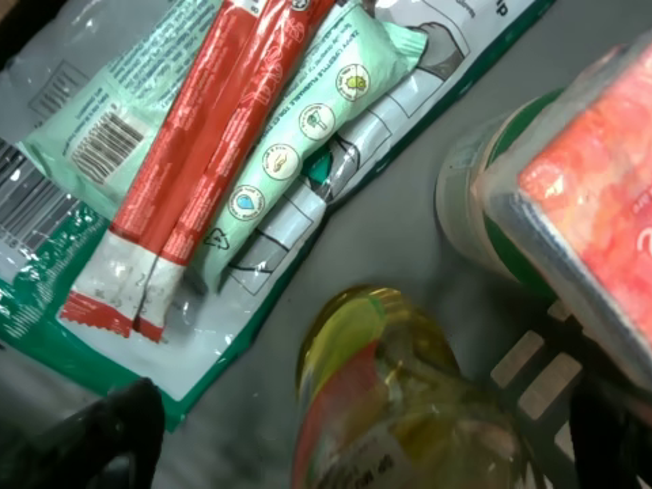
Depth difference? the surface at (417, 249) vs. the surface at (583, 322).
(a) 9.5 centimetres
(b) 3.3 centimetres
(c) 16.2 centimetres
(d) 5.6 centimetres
a
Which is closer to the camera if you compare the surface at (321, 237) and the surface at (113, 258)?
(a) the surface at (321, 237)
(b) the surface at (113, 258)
b
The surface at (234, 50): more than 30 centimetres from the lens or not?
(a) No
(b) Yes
a
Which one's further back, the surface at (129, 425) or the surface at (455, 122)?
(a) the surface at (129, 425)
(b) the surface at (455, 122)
b
